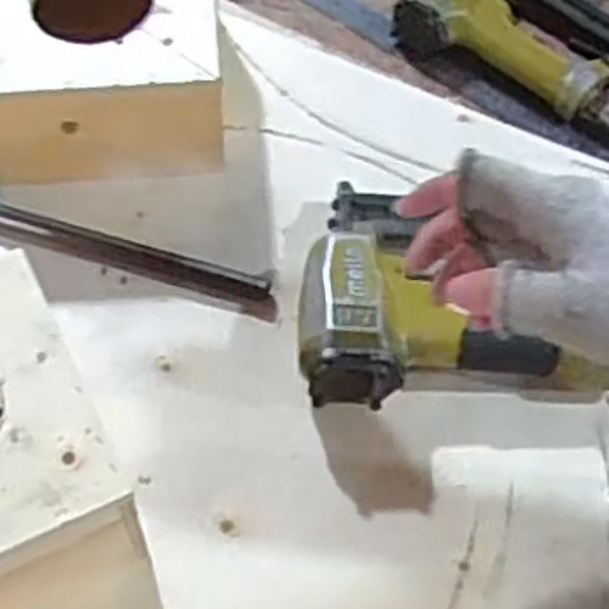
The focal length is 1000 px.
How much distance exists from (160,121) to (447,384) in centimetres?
25.3

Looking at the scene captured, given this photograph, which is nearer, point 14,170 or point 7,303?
point 7,303

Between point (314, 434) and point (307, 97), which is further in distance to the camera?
point (307, 97)

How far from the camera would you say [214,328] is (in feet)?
2.116

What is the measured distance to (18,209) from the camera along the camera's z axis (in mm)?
671

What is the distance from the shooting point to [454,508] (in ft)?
1.929

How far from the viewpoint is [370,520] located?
23.02 inches

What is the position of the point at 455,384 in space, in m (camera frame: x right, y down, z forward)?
(0.094, 0.050, 0.629)

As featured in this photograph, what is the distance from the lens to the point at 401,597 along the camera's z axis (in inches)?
22.24

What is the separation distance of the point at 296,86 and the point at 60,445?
0.365 m

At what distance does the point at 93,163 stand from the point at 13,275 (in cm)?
15.6

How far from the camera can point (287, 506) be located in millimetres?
587

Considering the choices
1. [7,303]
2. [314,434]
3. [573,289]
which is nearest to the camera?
[573,289]

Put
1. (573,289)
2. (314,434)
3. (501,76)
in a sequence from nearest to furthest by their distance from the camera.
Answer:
(573,289), (314,434), (501,76)

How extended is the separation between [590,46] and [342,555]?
0.460 metres

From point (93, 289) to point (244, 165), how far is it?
0.463 ft

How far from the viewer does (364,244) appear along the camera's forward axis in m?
0.626

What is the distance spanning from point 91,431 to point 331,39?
42.7cm

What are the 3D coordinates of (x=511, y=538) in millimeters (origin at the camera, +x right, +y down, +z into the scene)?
(118, 134, 580)

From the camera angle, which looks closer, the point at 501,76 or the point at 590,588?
the point at 590,588

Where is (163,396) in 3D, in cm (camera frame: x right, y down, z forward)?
(-8.8, 5.7, 61.8)

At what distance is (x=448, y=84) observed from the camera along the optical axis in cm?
78.8

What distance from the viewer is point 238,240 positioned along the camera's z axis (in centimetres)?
67.2
